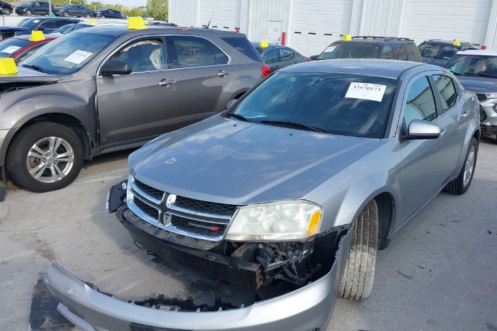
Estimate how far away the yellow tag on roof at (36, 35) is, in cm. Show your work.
Endpoints: (29, 38), (45, 38)
True size ≈ 32.0 cm
Apparent size = 45 - 29 = 16 px
Focal length ≈ 450 px
Distance from the camera = focal length * true size / apparent size = 450 * 32.0 / 16 = 900.0 cm
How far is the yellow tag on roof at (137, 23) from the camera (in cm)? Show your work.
Endpoints: (127, 23), (145, 23)
True size ≈ 24.2 cm
Apparent size = 145 - 127 = 18 px
Distance from the camera = focal length * true size / apparent size = 450 * 24.2 / 18 = 605.0 cm
